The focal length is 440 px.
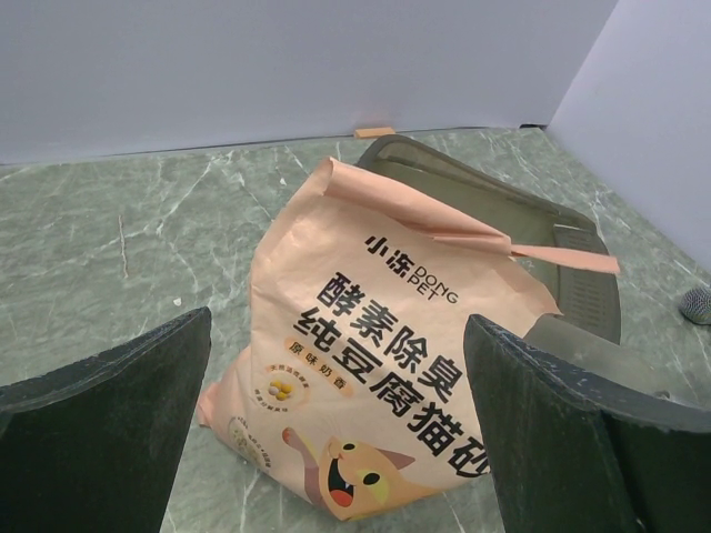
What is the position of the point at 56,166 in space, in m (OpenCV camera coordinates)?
(-0.398, -0.138, 0.575)

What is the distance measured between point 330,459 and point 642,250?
0.65 metres

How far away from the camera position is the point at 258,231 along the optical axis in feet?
1.85

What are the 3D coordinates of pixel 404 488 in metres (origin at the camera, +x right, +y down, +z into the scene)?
(0.032, 0.139, 0.274)

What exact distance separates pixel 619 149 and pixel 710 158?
6.04 inches

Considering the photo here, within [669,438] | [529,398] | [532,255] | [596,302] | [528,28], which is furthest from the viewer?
[528,28]

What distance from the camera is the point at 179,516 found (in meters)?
0.34

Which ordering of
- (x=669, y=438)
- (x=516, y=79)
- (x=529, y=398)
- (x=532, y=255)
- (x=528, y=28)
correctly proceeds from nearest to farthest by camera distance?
1. (x=669, y=438)
2. (x=529, y=398)
3. (x=532, y=255)
4. (x=528, y=28)
5. (x=516, y=79)

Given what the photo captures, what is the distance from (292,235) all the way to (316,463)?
160 mm

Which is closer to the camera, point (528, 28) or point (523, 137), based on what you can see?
point (528, 28)

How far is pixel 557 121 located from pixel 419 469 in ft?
2.95

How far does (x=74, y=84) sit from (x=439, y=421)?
1.945 feet

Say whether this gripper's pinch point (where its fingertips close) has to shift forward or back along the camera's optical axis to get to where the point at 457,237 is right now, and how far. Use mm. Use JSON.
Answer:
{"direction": "forward", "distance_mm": 97}

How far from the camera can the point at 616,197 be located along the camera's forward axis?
2.614 ft

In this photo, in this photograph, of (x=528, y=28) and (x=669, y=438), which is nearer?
(x=669, y=438)

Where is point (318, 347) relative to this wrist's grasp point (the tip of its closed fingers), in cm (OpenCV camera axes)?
(-1.7, 3.1, 12.4)

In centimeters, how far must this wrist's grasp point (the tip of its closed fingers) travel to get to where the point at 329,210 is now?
12.6

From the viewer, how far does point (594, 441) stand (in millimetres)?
67

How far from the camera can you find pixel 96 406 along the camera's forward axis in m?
0.08

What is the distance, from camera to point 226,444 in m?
0.38

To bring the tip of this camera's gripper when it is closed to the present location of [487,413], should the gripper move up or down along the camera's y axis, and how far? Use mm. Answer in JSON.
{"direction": "down", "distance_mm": 23}

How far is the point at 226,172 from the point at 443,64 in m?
0.42

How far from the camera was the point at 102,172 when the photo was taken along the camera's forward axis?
582 millimetres

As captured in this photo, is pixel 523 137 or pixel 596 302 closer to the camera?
pixel 596 302

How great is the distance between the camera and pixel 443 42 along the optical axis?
0.72 m

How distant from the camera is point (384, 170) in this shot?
0.62 m

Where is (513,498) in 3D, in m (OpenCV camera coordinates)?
(0.037, 0.053, 0.100)
